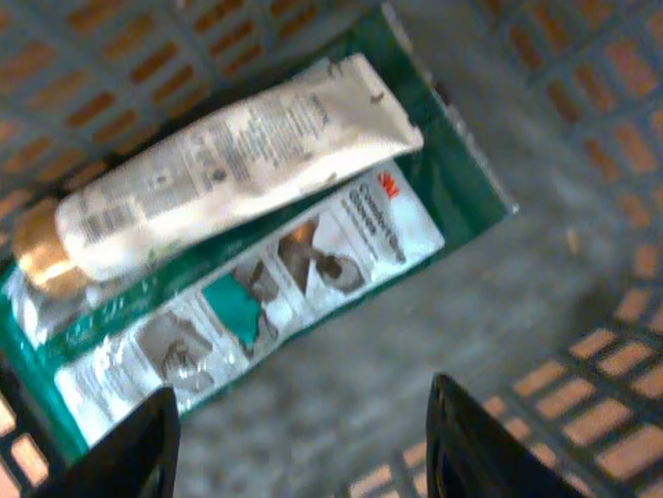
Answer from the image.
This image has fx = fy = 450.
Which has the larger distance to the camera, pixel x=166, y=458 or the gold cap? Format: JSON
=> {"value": "gold cap"}
